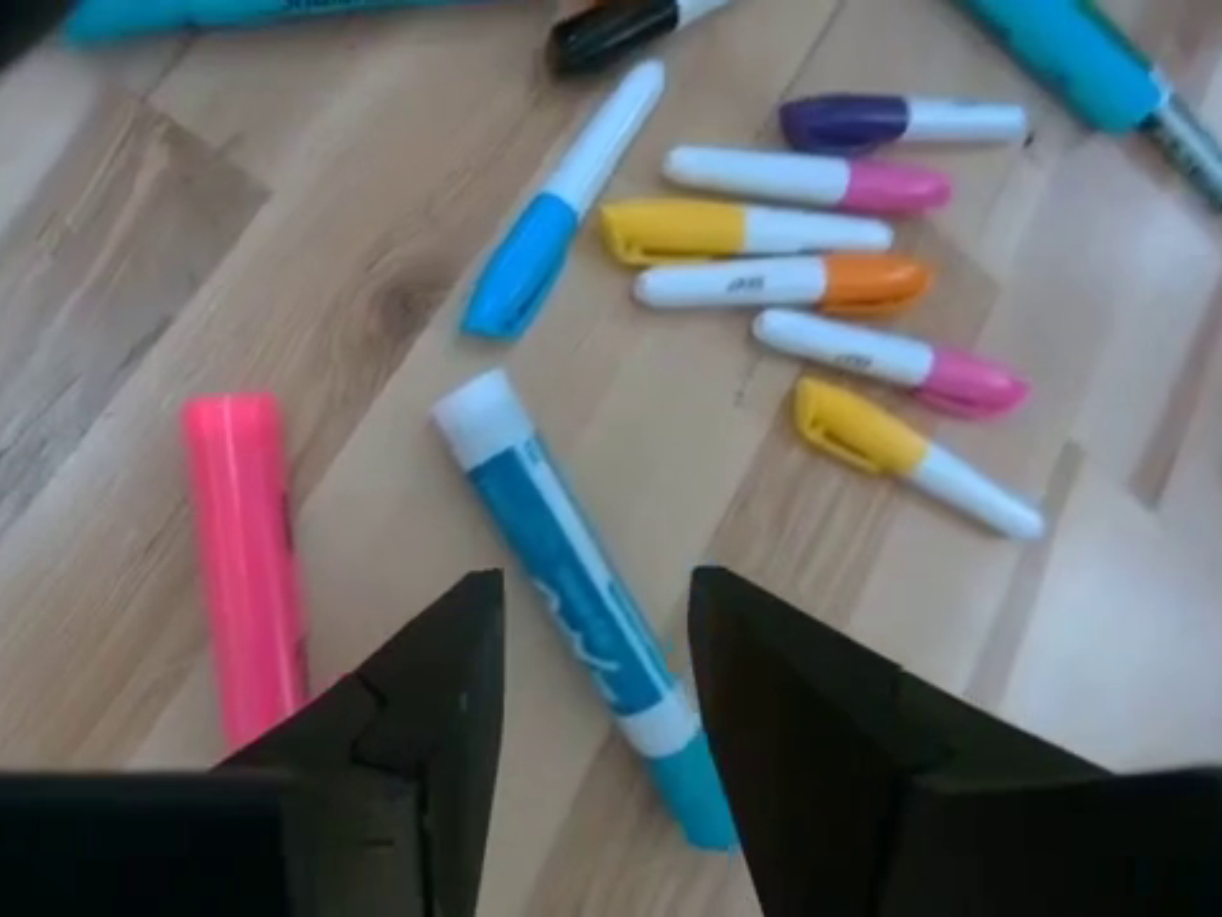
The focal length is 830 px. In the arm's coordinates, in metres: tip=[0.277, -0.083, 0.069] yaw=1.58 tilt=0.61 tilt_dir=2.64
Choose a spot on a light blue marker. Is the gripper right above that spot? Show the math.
Light blue marker: pixel (576, 612)
Where the gripper would land: (461, 611)
Error right in the picture ≈ 0.023 m
Error up in the picture ≈ 0.000 m
Picture right, in the arm's axes = (cos(yaw), sin(yaw)) = (cos(1.58), sin(1.58)) = (-0.009, 1.000)
Picture up, in the arm's axes = (-sin(yaw), cos(yaw)) = (-1.000, -0.009)
Move = error right × picture right + error up × picture up = 0.023 × (-0.009, 1.000) + 0.000 × (-1.000, -0.009) = (0.000, 0.023) m
New position = tip + move = (0.277, -0.083) + (0.000, 0.023) = (0.277, -0.060) m
Distance to move = √(0.000² + 0.023²) = 0.023 m
Lined up (within 0.02 m)? 0.023 ≥ 0.02, so no
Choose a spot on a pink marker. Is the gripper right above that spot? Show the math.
Pink marker: pixel (240, 546)
Where the gripper would land: (461, 611)
Error right in the picture ≈ -0.047 m
Error up in the picture ≈ 0.012 m
Picture right, in the arm's axes = (cos(yaw), sin(yaw)) = (cos(1.58), sin(1.58)) = (-0.009, 1.000)
Picture up, in the arm's axes = (-sin(yaw), cos(yaw)) = (-1.000, -0.009)
Move = error right × picture right + error up × picture up = -0.047 × (-0.009, 1.000) + 0.012 × (-1.000, -0.009) = (-0.012, -0.047) m
New position = tip + move = (0.277, -0.083) + (-0.012, -0.047) = (0.265, -0.130) m
Distance to move = √((-0.012)² + (-0.047)²) = 0.049 m
Lined up (within 0.02 m)? 0.049 ≥ 0.02, so no
